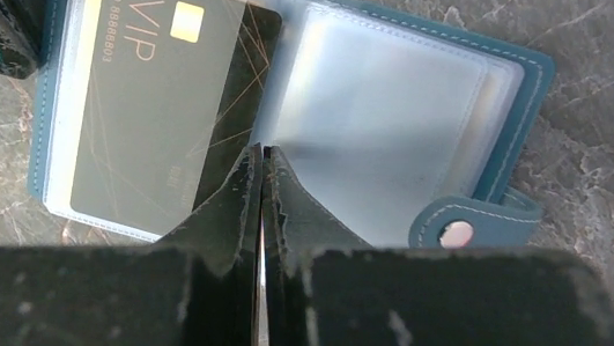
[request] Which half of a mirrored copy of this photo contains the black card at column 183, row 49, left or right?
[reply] right
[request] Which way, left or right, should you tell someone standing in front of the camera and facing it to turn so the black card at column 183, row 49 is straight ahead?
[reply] right
